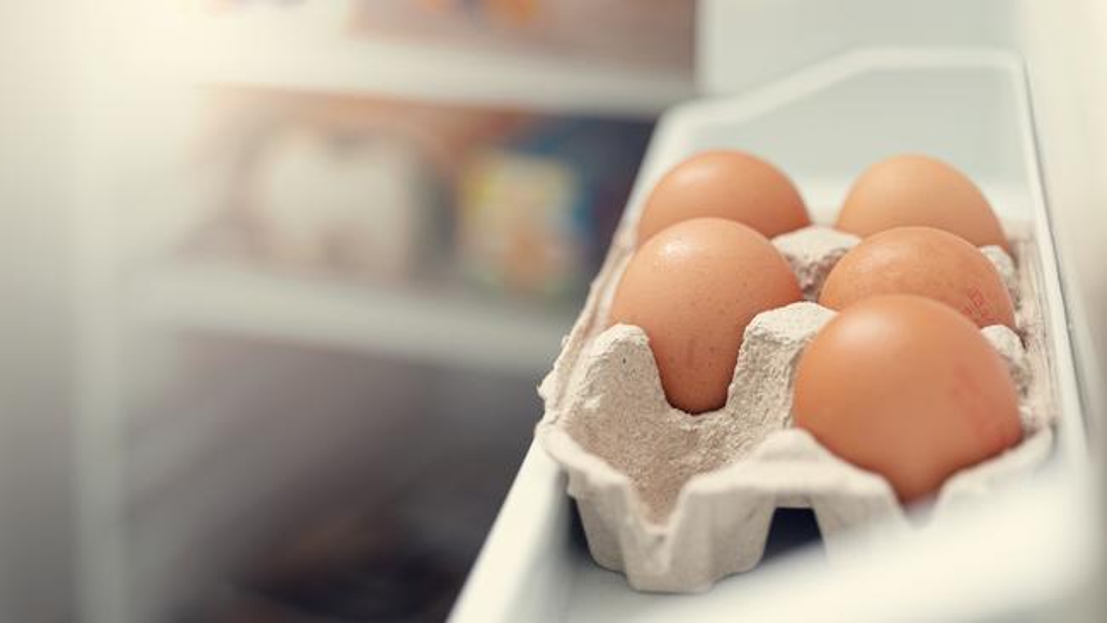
How far off is point [837, 72] from whoever took this picture? Roughly is fine.
66 centimetres from the camera.
Is distance camera to the egg carton smaller than 100 centimetres?
yes
What's the distance from my viewpoint to the brown egg seen at [906, 392]? Roughly is fine.
Roughly 43 centimetres from the viewpoint.
